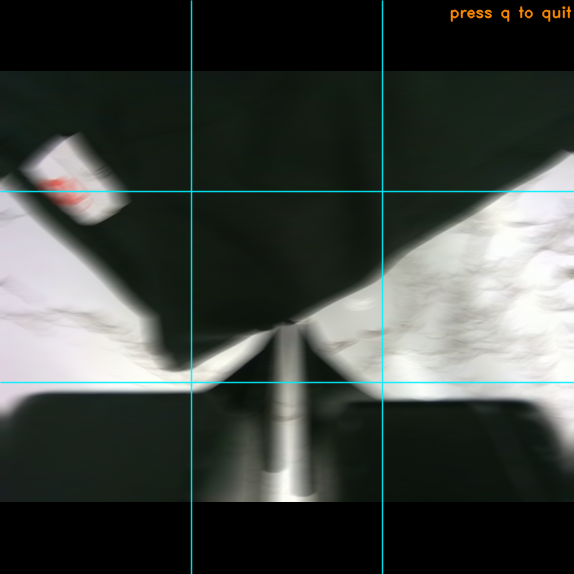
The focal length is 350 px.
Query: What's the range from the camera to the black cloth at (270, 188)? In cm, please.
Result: The estimated depth of the black cloth at (270, 188) from the camera is 12.8 centimetres.
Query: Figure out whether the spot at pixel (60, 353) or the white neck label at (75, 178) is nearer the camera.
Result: Looking at the white neck label at (75, 178) and the spot at pixel (60, 353), what sits nearer the lens is the white neck label at (75, 178).
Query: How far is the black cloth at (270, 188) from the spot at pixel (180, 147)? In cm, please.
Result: The straight-line distance between the black cloth at (270, 188) and the spot at pixel (180, 147) is 3.4 centimetres.
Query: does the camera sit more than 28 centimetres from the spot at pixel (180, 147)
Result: No.
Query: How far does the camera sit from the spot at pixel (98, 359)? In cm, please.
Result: The spot at pixel (98, 359) lies at roughly 19.2 centimetres from the camera.
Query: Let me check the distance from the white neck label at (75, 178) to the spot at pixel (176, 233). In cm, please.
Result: The actual distance between the white neck label at (75, 178) and the spot at pixel (176, 233) is close to 4.9 centimetres.
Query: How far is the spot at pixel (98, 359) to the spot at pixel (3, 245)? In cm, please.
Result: Taking depth into account, the spot at pixel (98, 359) and the spot at pixel (3, 245) are 7.2 centimetres apart.
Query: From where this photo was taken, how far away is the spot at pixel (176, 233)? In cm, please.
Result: The estimated depth of the spot at pixel (176, 233) from the camera is 14.0 centimetres.
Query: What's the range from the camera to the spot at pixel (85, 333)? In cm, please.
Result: From the viewpoint of this photo, the spot at pixel (85, 333) is 18.3 centimetres away.
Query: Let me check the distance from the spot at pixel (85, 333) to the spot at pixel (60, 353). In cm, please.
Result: A string stretched from the spot at pixel (85, 333) to the spot at pixel (60, 353) would measure 2.2 centimetres.
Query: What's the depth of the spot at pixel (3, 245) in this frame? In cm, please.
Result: The depth of the spot at pixel (3, 245) is 15.9 centimetres.
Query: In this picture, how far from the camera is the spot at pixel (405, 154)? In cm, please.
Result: The spot at pixel (405, 154) is at a depth of 12.2 centimetres.
